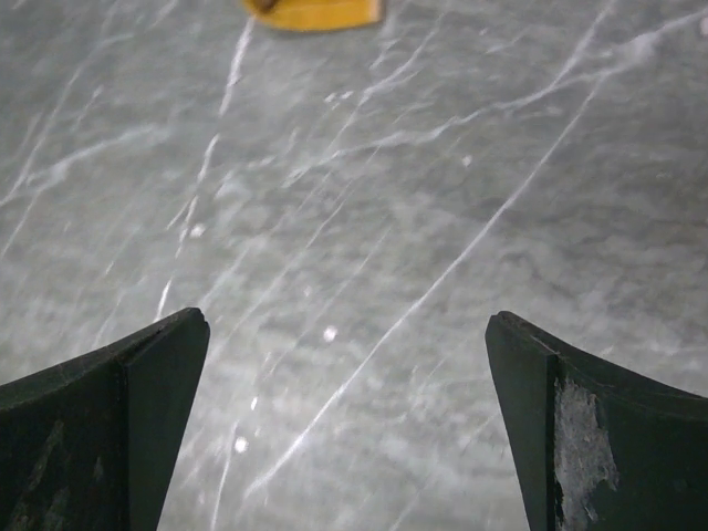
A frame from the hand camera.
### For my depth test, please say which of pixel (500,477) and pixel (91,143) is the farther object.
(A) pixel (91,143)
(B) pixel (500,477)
(A)

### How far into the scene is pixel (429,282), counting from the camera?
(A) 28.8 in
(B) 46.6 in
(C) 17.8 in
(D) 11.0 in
(D)

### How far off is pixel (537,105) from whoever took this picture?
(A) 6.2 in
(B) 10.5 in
(B)

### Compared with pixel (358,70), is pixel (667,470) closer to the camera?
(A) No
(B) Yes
(B)

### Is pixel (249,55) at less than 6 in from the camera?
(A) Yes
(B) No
(B)

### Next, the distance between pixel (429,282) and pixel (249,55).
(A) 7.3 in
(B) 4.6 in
(A)

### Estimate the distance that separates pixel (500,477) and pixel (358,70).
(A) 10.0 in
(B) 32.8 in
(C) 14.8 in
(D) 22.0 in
(A)

